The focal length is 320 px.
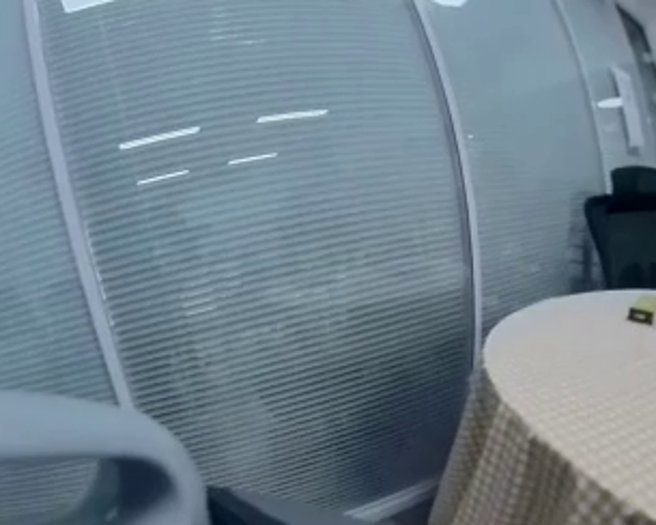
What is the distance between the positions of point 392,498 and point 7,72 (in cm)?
175.2

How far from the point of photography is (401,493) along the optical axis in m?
1.063

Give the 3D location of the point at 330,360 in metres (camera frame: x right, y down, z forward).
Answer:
(0.014, 0.261, 0.881)

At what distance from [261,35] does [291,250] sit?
0.556 meters

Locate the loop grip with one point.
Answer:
(31, 513)

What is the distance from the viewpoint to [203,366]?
28.51 inches

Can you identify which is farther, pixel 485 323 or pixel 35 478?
pixel 485 323

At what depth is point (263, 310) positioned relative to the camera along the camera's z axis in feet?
2.589

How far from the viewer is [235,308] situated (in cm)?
75.7

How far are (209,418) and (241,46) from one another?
3.132ft

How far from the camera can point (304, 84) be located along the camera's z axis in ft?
2.696

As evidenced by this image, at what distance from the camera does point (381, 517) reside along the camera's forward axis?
99.9 centimetres

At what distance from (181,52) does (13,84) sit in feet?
1.377

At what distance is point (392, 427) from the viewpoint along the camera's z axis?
1.001 metres

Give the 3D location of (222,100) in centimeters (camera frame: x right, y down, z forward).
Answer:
(-22.2, -39.5, 73.0)

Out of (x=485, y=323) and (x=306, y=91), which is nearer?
(x=306, y=91)

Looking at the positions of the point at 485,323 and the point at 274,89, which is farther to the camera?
the point at 485,323

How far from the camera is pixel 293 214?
81.5 centimetres
